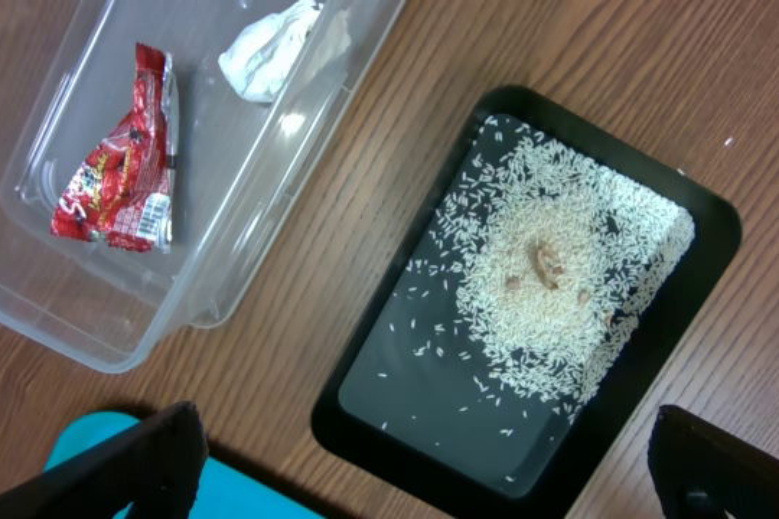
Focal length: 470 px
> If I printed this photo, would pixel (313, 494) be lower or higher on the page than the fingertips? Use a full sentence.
Pixel (313, 494) is lower in the photo.
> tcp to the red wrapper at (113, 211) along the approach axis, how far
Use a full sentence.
To be level with the red wrapper, the gripper must still advance 8.6 inches.
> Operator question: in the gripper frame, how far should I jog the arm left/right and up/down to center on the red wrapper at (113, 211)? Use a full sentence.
In the gripper's frame, pointing the fingers straight at the red wrapper at (113, 211) calls for a shift of 8.1 inches left and 1.1 inches down.
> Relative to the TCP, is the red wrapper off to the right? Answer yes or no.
No.
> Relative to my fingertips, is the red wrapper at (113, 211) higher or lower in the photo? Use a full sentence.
In the photo, the red wrapper at (113, 211) appears higher than the fingertips.
